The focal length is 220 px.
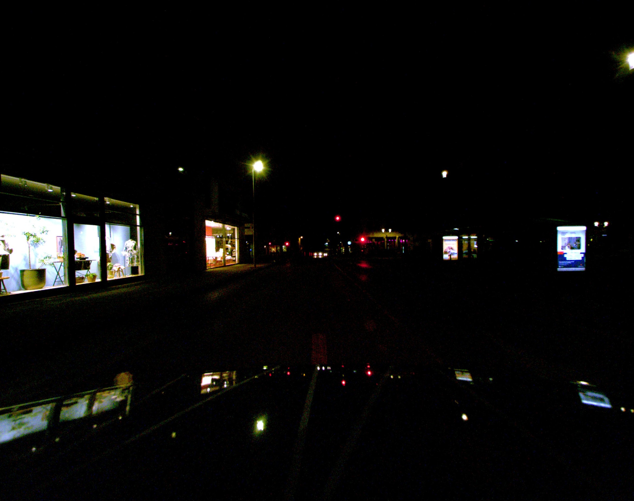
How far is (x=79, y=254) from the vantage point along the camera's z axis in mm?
8388

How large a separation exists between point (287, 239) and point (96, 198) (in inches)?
1765

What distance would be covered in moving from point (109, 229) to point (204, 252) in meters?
6.00

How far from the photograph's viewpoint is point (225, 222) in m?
17.9

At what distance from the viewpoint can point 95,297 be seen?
24.1ft

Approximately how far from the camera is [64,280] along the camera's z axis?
7.87m

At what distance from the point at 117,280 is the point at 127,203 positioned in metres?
3.27

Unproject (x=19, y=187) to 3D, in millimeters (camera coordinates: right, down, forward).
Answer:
(-8518, -1866, 6349)

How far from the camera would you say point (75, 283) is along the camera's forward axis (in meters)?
7.68

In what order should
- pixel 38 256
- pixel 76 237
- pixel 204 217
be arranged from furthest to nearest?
pixel 204 217 > pixel 76 237 > pixel 38 256

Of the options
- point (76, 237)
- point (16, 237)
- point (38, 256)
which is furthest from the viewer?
point (76, 237)

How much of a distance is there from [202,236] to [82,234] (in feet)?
21.8

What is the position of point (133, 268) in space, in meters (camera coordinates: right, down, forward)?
(-8.28, 0.72, 9.96)

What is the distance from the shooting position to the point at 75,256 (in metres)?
8.02

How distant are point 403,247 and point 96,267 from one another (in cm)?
3380

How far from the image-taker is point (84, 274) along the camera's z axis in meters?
8.52

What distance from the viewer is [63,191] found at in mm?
7188

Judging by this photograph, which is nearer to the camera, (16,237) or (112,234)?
(16,237)

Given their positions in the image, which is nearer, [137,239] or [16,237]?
[16,237]

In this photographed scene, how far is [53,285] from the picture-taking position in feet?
24.9

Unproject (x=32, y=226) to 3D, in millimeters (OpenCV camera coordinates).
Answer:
(-9004, -843, 7020)

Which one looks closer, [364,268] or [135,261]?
[135,261]

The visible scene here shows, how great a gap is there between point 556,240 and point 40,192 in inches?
762
